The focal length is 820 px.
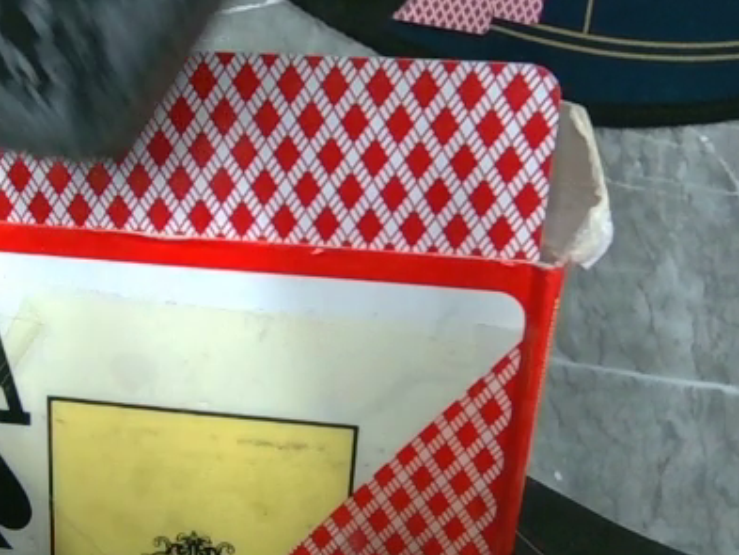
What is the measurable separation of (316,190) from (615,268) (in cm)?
29.3

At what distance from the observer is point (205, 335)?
7.6 cm

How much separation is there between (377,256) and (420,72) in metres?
0.02

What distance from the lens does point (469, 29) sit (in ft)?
1.02

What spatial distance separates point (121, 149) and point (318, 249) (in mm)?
21

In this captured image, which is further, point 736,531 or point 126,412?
point 736,531

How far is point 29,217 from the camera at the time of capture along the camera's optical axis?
0.07 meters

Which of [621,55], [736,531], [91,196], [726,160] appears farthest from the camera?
[736,531]

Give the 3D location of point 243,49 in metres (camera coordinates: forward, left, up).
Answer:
(0.298, 0.047, 0.083)

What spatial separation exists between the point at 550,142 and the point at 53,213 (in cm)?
4.6

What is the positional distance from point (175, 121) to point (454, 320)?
0.03 m

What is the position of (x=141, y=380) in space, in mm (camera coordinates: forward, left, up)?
(77, 22, -10)

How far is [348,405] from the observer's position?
0.256 feet

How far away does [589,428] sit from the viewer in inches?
14.15

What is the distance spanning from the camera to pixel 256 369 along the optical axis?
0.08 metres

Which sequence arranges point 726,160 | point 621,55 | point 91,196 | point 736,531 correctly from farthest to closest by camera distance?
point 736,531 → point 726,160 → point 621,55 → point 91,196

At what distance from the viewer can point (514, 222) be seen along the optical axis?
0.08 meters

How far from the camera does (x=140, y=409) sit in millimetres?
78

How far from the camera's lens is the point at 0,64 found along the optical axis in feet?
0.19

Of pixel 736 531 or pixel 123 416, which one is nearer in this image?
pixel 123 416

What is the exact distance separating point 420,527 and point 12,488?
0.04 m

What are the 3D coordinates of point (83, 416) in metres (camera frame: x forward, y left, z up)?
(0.078, 0.029, -0.014)

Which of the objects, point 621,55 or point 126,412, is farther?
point 621,55
